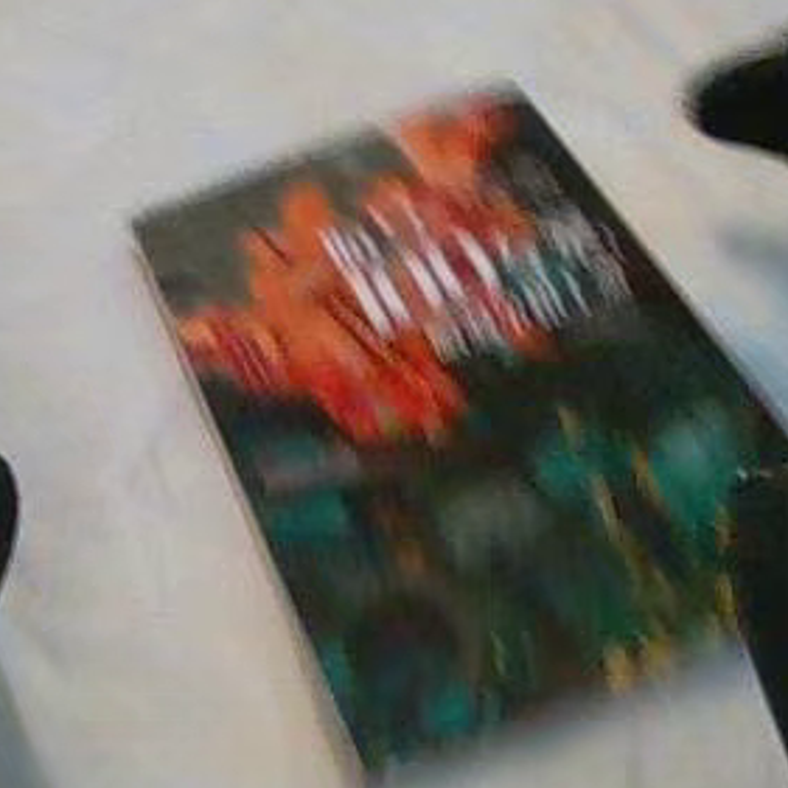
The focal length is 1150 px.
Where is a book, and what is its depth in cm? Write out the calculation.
Pixel: (486, 433)
Opposite edges: (252, 509), (694, 317)
Span in pixels = sqrt((694 - 252)**2 + (509 - 317)**2) = 482 px
Actual span ~ 14.2 cm
Distance from the camera = focal length * actual span / span in pixels = 1150 * 14.2 / 482 = 33.9 cm
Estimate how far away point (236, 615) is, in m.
0.305
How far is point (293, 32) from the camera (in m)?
0.454
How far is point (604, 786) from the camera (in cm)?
28.1
